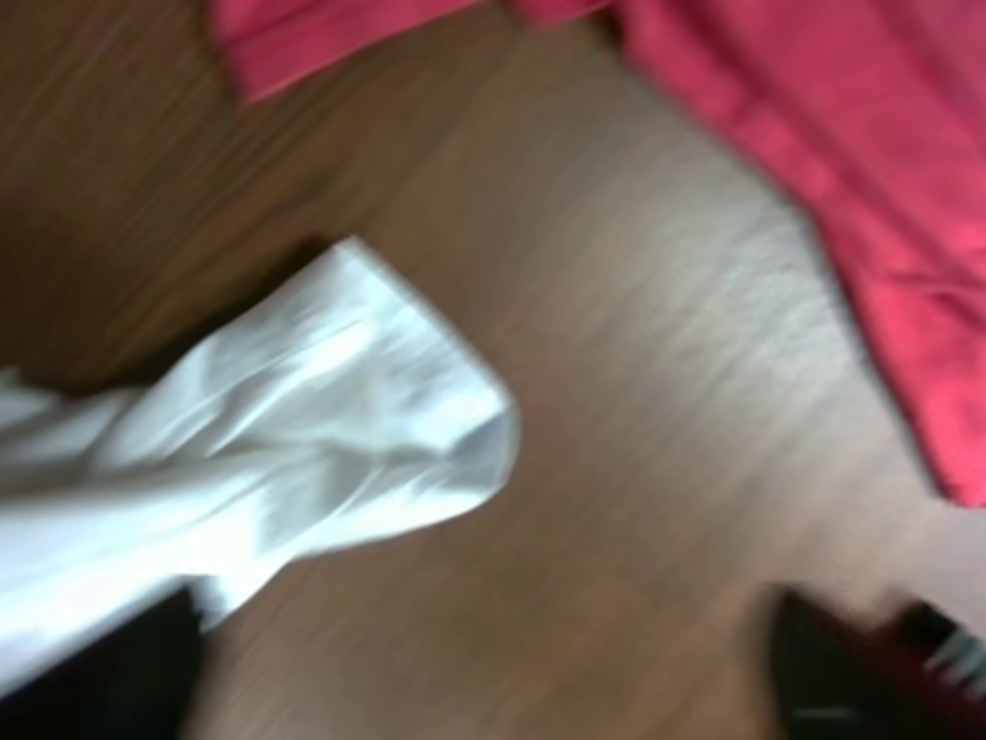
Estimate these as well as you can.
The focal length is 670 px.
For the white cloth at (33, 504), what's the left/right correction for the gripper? 4.7 in to the left
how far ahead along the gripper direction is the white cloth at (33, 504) 2.8 in
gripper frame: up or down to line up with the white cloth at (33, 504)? down
